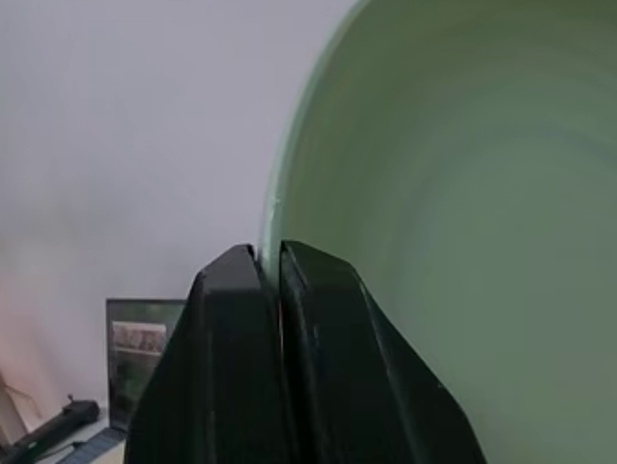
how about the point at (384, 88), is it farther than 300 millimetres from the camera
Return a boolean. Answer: false
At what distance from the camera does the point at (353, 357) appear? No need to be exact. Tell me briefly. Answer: The point at (353, 357) is at a depth of 75 millimetres.
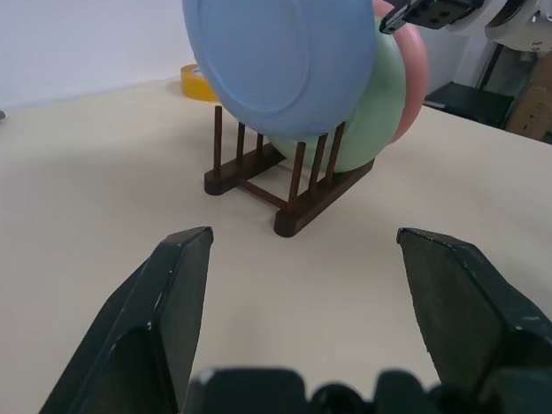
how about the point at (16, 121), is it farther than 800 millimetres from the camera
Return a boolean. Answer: false
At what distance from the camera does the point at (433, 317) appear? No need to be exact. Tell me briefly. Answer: The point at (433, 317) is at a depth of 82 millimetres.
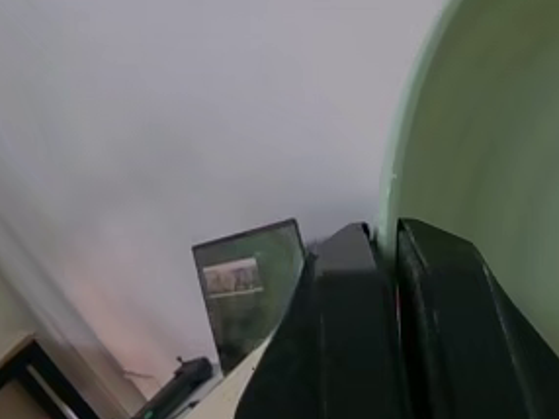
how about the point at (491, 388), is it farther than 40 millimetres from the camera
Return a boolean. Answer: true
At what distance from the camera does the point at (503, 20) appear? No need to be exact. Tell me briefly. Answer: The point at (503, 20) is at a depth of 127 millimetres.
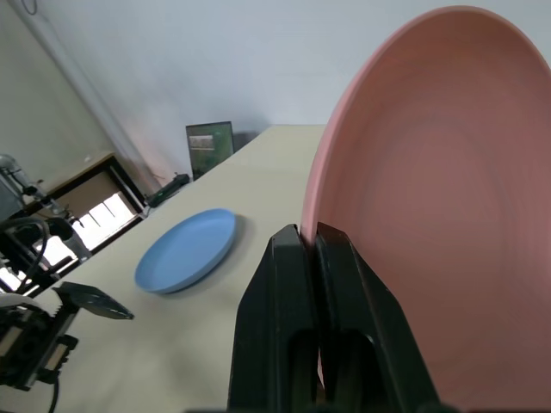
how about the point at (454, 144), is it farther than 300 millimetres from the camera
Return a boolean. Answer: false
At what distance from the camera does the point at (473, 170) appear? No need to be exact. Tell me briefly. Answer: The point at (473, 170) is at a depth of 152 millimetres.
